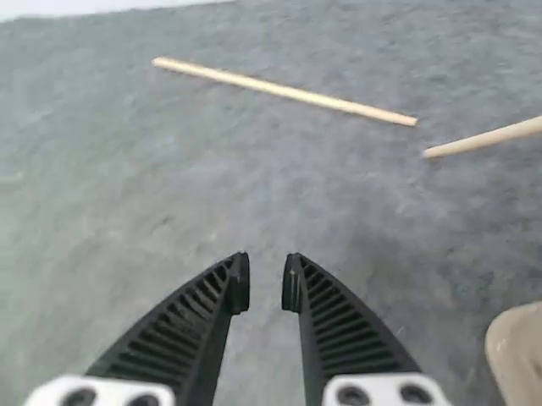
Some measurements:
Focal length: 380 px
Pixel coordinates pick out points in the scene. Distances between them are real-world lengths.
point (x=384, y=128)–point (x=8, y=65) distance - 12 inches
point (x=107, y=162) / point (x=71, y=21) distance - 7 inches
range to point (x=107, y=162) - 10 inches
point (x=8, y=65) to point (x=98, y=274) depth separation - 4 inches
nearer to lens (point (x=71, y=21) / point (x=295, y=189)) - point (x=295, y=189)
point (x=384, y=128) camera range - 9 inches
